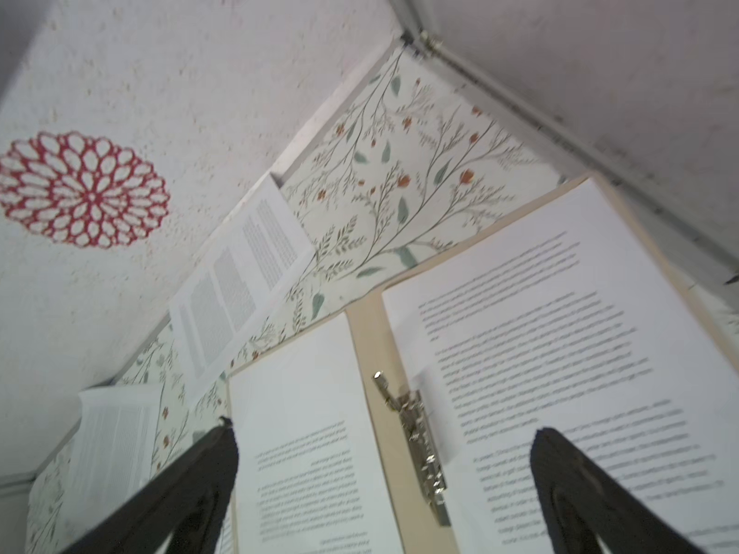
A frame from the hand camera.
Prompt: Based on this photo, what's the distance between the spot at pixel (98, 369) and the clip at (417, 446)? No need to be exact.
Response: 69 cm

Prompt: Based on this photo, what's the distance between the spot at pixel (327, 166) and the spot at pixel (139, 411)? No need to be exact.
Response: 50 cm

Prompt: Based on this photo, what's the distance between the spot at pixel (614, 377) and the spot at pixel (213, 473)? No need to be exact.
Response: 25 cm

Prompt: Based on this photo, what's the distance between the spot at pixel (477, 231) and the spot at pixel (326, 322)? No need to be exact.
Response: 19 cm

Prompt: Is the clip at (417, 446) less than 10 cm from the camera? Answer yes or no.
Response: no

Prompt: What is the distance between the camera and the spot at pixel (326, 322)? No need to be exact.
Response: 37 cm

